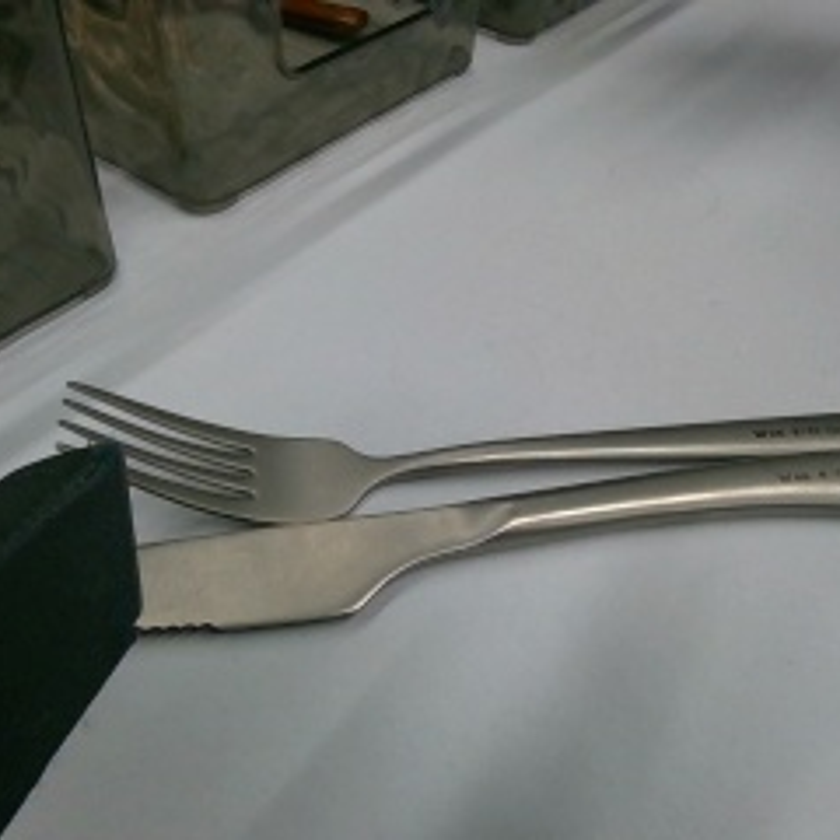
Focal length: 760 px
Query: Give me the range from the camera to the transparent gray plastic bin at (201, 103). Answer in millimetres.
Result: 205mm.
